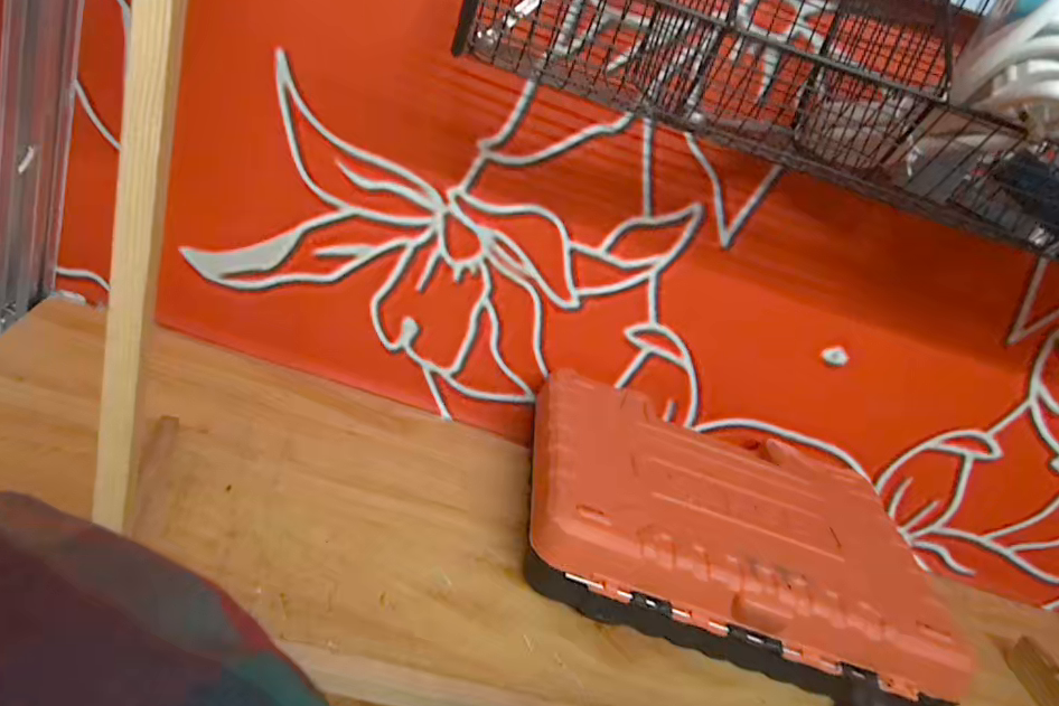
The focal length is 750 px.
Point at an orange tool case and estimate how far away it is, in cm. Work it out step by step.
Pixel: (694, 539)
Edges: (533, 478), (951, 619)
Size in the image = sqrt((951 - 533)**2 + (619 - 478)**2) = 441 px
Actual size ~ 26.6 cm
Distance from the camera = focal length * actual size / size in the image = 750 * 26.6 / 441 = 45.2 cm
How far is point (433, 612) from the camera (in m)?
0.421
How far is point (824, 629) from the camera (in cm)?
43.1
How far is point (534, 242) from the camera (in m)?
0.572
